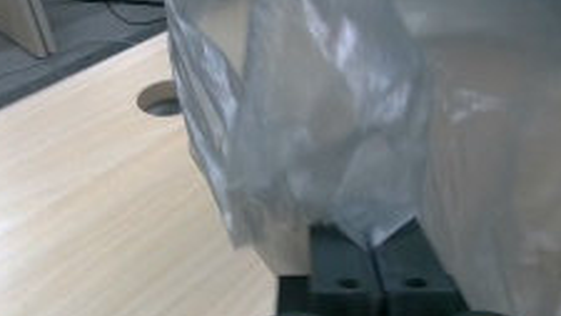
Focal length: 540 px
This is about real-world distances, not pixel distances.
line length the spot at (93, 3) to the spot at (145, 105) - 65 in
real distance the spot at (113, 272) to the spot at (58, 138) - 6 in
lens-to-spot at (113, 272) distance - 13 in
